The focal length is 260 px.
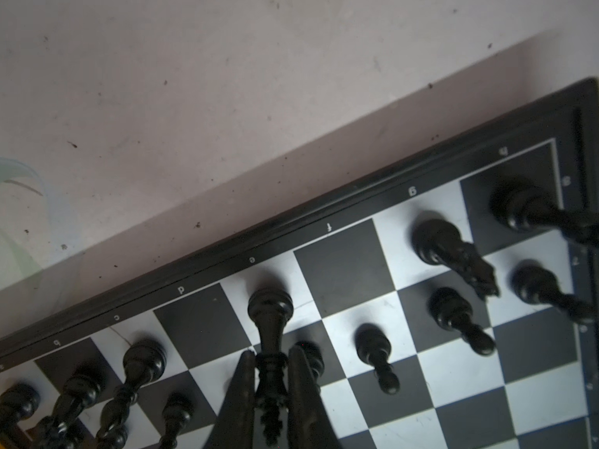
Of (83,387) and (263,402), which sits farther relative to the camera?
(83,387)

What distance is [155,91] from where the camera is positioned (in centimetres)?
10.8

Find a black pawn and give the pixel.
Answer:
(313, 358)

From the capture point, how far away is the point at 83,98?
4.18 inches

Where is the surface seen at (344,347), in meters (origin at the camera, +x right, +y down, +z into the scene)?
(0.021, 0.055, 0.131)

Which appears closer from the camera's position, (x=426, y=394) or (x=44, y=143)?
(x=44, y=143)

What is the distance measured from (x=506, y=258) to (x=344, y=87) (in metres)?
0.098

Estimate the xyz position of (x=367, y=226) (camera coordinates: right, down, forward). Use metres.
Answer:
(0.028, 0.001, 0.113)

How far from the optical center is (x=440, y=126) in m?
0.124

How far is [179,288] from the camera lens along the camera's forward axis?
0.115m

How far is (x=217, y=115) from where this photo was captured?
0.114 metres

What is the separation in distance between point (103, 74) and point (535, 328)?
0.736 ft

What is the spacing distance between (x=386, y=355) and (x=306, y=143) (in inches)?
3.77

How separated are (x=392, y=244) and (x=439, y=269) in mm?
25

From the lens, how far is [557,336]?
13.9cm

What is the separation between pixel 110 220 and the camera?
123 millimetres

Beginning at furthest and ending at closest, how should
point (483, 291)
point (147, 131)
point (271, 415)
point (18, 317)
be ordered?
1. point (18, 317)
2. point (147, 131)
3. point (483, 291)
4. point (271, 415)

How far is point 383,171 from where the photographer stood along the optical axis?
0.106m
